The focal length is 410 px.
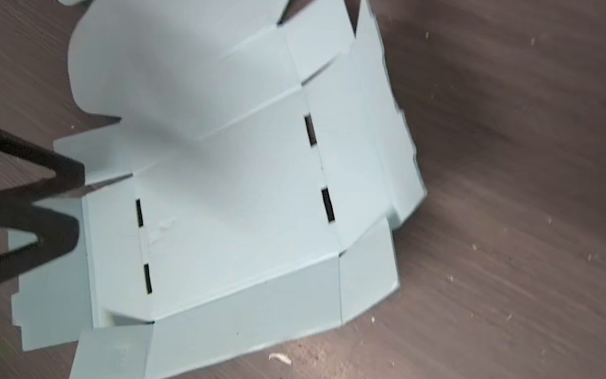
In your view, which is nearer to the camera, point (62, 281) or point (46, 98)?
point (62, 281)

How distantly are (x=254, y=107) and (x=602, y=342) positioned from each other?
232mm

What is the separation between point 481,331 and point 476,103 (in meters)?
0.11

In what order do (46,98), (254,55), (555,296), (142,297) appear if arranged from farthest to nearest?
(46,98)
(142,297)
(254,55)
(555,296)

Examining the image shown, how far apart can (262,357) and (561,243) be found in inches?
7.26

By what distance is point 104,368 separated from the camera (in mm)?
280

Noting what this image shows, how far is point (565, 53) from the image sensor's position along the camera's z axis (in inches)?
7.41

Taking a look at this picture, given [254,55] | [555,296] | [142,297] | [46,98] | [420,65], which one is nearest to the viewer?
[555,296]

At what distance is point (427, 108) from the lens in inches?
8.72

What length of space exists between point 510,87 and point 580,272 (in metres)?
0.09

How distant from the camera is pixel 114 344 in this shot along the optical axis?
0.29 meters

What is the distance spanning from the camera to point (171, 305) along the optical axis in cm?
29.5

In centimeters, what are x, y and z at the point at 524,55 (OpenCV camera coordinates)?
(11.3, -6.4, 19.8)

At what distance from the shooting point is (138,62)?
0.33m

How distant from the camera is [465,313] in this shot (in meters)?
0.20

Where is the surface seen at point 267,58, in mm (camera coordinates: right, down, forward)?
(-20, -78, 276)

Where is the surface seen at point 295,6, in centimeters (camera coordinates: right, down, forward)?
(-0.2, -10.7, 27.0)

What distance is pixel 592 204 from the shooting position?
0.579 feet

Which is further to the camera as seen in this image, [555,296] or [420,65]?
[420,65]

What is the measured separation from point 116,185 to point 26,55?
0.15m

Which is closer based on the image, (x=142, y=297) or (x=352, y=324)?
(x=352, y=324)

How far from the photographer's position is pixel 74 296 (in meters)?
0.33

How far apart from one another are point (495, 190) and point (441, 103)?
0.174ft
